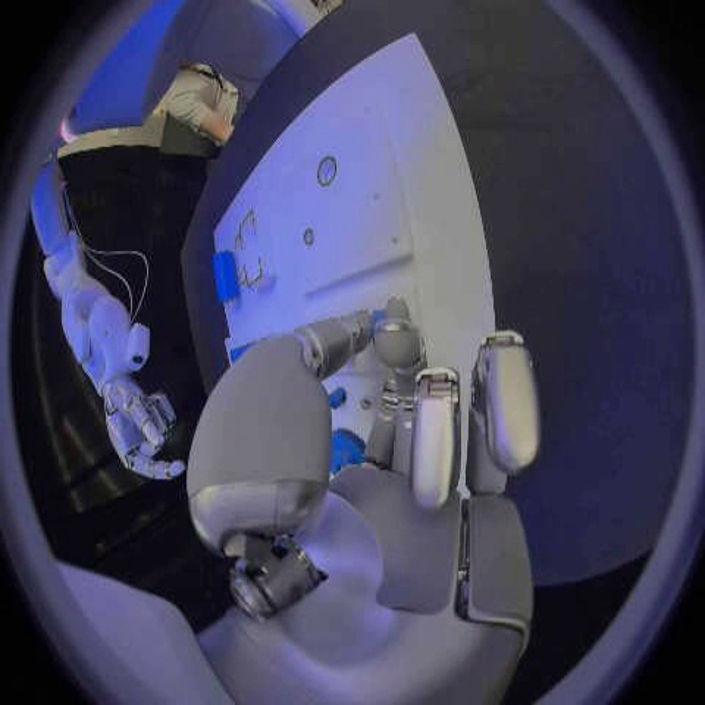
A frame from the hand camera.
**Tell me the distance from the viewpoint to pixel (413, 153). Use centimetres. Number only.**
11.7

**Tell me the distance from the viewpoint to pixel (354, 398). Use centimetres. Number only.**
19.3

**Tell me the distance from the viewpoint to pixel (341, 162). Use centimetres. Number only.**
14.3

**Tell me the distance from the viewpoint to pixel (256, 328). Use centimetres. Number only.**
26.1

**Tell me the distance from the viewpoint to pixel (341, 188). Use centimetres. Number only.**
14.9

